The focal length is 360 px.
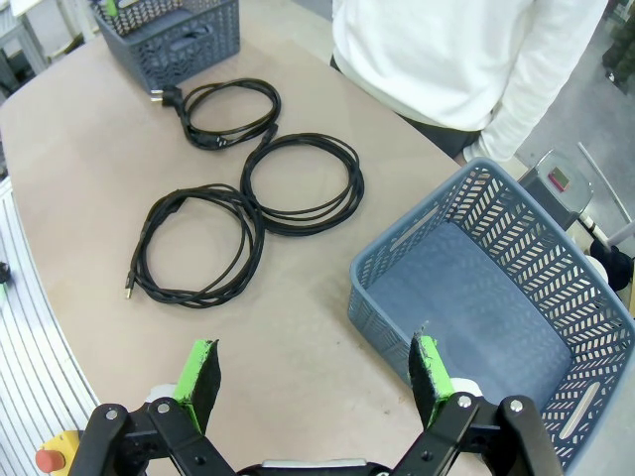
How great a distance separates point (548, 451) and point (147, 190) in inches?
20.67

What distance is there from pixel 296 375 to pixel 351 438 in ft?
0.314

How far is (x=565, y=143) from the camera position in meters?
1.789

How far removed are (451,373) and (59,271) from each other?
537mm

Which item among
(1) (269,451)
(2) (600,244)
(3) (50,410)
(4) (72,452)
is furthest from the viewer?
(2) (600,244)

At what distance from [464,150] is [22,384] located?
0.933 metres

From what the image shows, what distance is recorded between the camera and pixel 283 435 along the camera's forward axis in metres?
0.354

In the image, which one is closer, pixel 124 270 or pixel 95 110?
pixel 124 270

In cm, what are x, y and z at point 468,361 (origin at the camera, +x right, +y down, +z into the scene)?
(18.3, 13.9, 39.2)

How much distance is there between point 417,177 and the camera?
1.657 ft

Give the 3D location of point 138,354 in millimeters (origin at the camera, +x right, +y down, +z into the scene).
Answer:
(-213, 130, 380)

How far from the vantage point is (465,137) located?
1.866ft

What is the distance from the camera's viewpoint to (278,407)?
0.367 meters

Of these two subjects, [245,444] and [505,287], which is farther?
[505,287]

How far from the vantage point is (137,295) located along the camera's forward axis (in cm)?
41.1

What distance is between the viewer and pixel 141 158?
1.635ft

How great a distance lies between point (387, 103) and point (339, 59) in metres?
0.127

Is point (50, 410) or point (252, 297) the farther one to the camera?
point (50, 410)

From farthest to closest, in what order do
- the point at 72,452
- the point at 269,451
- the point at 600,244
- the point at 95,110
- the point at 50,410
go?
the point at 600,244
the point at 95,110
the point at 50,410
the point at 72,452
the point at 269,451

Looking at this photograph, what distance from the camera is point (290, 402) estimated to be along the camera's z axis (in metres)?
0.370

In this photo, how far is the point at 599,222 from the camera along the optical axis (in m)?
1.564

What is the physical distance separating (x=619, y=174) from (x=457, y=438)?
237.7 centimetres

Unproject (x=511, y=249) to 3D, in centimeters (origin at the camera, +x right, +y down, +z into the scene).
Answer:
(24.6, 0.4, 40.8)
